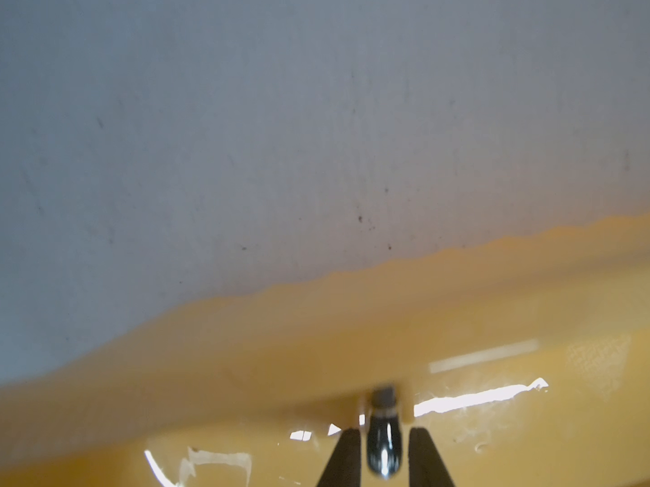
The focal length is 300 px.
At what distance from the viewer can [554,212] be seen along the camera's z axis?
0.09 m

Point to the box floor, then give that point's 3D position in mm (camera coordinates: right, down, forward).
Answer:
(566, 420), at (92, 64, 104)

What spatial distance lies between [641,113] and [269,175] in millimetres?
114

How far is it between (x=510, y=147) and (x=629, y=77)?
4.0cm

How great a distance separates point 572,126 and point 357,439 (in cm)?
10.7

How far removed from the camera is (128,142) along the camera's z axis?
90 mm

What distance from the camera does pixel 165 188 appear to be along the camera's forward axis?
92 millimetres

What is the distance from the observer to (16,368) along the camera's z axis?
9.9cm

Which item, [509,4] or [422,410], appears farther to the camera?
[422,410]

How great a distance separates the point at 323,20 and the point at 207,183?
0.05 m

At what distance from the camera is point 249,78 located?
86mm

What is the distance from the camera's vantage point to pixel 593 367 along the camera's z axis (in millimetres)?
100

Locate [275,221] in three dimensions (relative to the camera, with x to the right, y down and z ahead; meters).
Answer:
(-0.014, -0.006, 0.093)

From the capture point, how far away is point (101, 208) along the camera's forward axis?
92 mm

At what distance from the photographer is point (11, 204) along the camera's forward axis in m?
0.09

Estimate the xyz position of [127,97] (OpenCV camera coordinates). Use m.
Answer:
(-0.052, -0.036, 0.088)
